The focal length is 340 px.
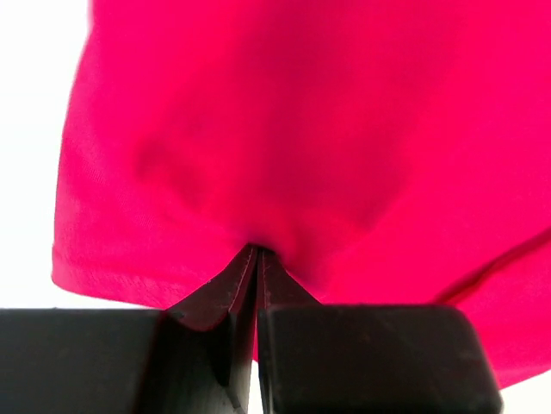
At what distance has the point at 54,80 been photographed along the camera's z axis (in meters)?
0.111

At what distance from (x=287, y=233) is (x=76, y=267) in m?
0.092

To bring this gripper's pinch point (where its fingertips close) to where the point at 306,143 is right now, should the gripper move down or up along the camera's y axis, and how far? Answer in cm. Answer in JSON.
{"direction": "up", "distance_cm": 4.2}

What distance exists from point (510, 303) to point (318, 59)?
0.465ft

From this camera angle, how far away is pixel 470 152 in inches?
4.83

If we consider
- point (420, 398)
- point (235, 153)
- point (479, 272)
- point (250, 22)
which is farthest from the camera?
point (479, 272)

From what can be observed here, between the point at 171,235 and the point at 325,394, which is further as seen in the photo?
the point at 171,235

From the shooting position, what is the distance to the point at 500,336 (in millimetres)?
171

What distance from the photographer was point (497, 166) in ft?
0.411

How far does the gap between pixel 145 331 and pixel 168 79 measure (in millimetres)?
98

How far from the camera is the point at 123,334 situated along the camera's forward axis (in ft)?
0.108

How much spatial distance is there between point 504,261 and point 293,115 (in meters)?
0.115

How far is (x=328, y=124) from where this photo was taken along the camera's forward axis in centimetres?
11.8

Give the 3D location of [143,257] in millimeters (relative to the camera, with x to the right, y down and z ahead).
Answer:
(-55, 19, 143)

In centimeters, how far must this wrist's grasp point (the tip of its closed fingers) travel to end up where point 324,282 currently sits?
3.3

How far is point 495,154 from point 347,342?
122mm

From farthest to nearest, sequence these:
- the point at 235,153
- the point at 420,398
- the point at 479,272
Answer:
the point at 479,272
the point at 235,153
the point at 420,398

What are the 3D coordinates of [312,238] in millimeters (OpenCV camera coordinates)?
(17, 11, 140)

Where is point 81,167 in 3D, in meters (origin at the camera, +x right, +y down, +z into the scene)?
(-0.072, -0.017, 0.126)

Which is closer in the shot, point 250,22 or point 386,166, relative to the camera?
point 250,22

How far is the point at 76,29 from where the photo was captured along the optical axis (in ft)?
0.331

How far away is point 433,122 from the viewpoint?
0.384ft

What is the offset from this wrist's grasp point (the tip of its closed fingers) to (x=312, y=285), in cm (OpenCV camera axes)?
(2.4, 1.6, 0.3)

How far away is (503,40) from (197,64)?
9.5cm

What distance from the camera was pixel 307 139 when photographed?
12.0cm

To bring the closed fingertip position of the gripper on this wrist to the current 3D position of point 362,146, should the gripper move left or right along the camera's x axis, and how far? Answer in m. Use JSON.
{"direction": "right", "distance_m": 0.038}

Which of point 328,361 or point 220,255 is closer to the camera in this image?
point 328,361
